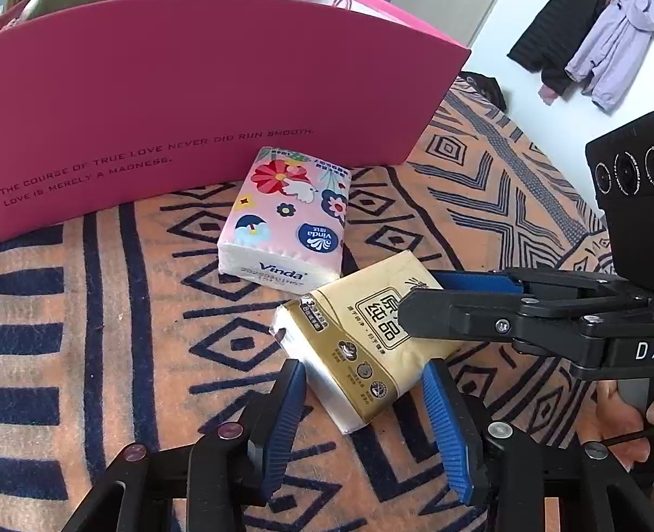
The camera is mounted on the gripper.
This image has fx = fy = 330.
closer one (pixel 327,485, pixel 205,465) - pixel 205,465
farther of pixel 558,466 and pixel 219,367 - pixel 219,367
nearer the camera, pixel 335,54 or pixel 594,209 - pixel 335,54
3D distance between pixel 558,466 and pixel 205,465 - 8.3 centimeters
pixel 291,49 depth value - 13.1 centimeters
